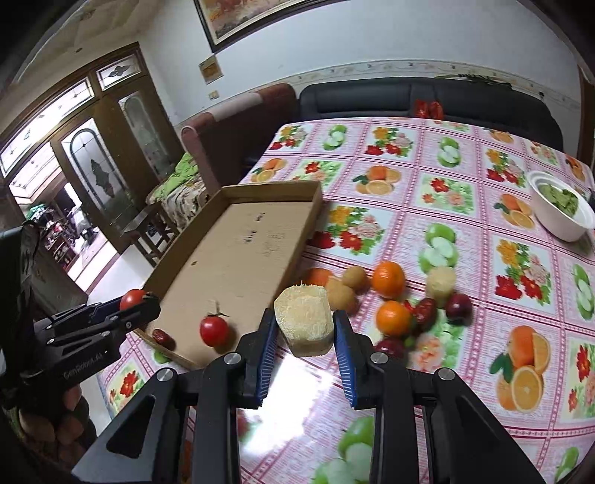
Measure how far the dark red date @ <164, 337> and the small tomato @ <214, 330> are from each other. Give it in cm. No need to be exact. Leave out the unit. 9
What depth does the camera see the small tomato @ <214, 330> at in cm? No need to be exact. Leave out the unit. 21
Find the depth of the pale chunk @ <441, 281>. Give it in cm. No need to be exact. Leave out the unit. 18
